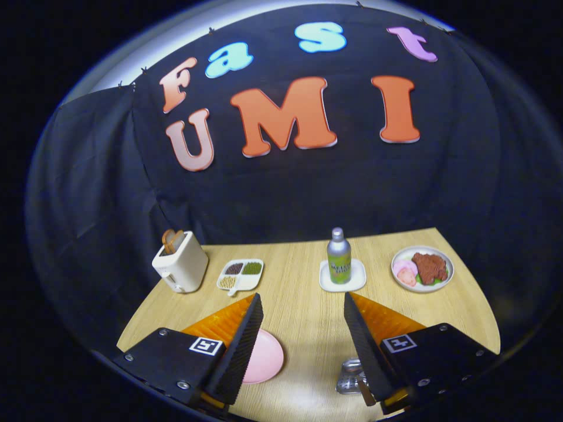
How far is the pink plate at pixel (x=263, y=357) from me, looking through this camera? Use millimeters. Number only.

307

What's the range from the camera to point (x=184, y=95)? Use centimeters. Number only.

63.8

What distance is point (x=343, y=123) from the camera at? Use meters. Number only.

0.566

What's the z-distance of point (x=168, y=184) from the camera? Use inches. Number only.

37.3

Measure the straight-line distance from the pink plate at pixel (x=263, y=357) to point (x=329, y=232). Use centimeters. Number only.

62.5

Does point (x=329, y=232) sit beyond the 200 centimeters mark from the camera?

Nope.

